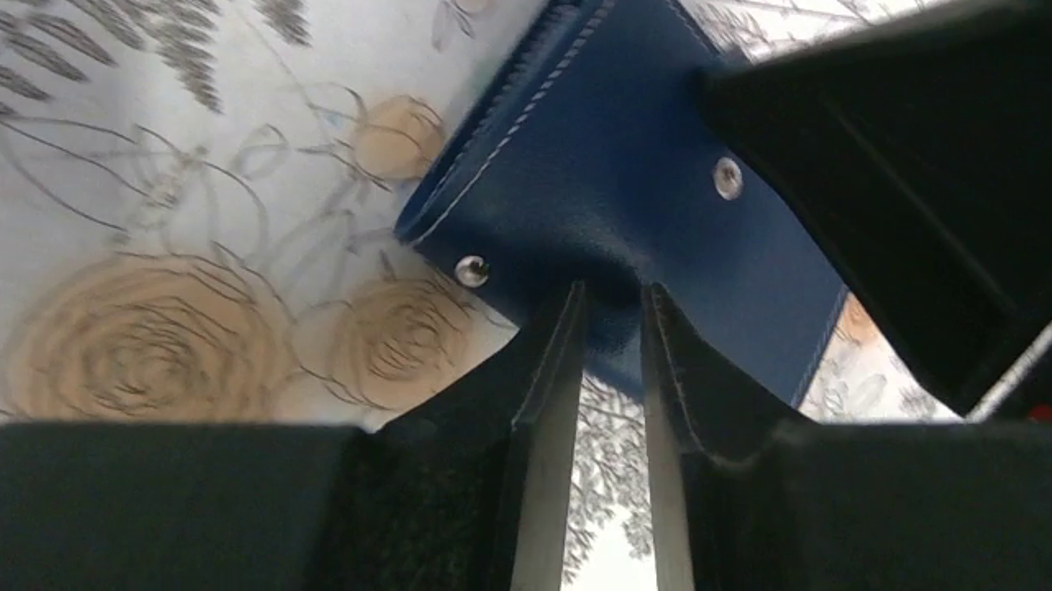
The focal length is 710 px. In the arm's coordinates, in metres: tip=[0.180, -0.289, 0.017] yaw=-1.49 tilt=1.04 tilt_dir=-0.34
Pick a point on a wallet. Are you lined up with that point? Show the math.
Wallet: at (583, 184)
Where the gripper would land if it went straight down: (604, 295)
Offset right in the picture ≈ -0.005 m
Offset up in the picture ≈ 0.022 m
Picture right, in the arm's axes = (cos(yaw), sin(yaw)) = (cos(-1.49), sin(-1.49)) = (0.081, -0.997)
Picture up, in the arm's axes = (-sin(yaw), cos(yaw)) = (0.997, 0.081)
Move = offset right · picture right + offset up · picture up = -0.005 · (0.081, -0.997) + 0.022 · (0.997, 0.081) = (0.022, 0.007) m
Target = tip + move = (0.180, -0.289) + (0.022, 0.007) = (0.202, -0.282) m
Length of the move = √(0.022² + 0.007²) = 0.023 m
Lined up (within 0.02 m)? 0.023 ≥ 0.02, so no
